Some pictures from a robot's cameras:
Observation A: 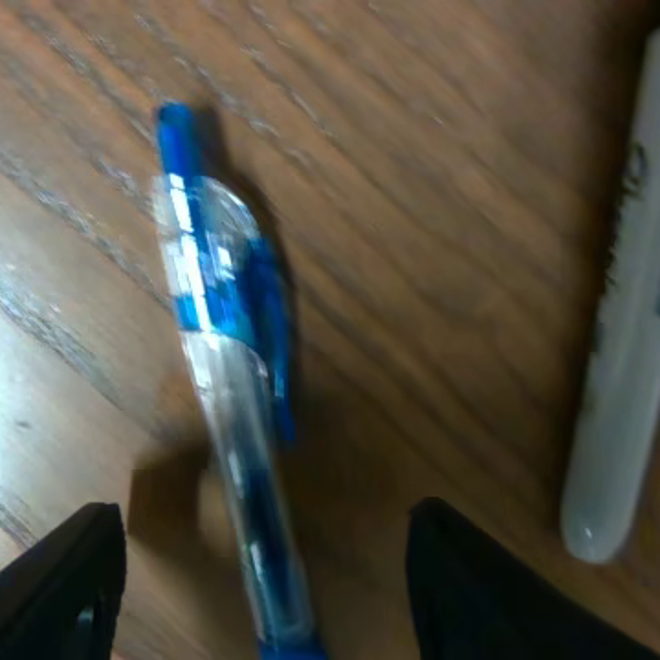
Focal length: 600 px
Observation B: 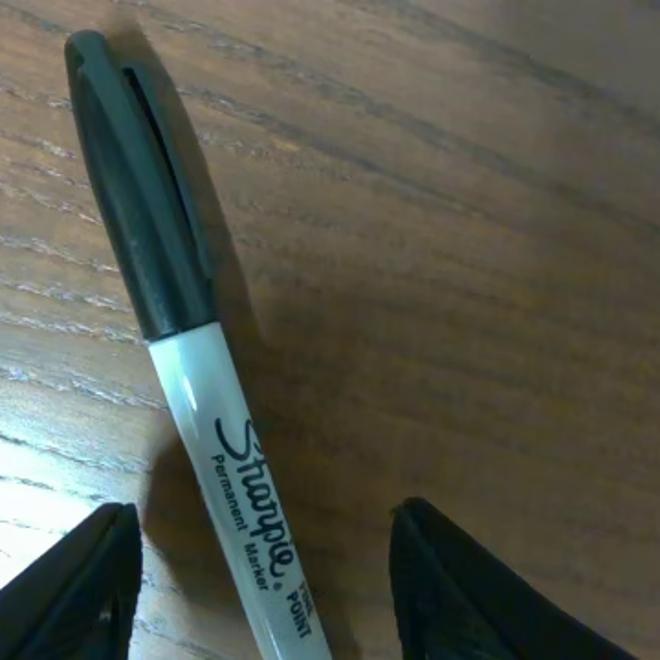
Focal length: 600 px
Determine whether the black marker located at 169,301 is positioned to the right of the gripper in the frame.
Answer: no
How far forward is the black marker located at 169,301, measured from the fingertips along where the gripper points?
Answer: about 1.5 cm
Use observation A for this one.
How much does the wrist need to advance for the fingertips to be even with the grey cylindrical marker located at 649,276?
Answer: about 1.5 cm
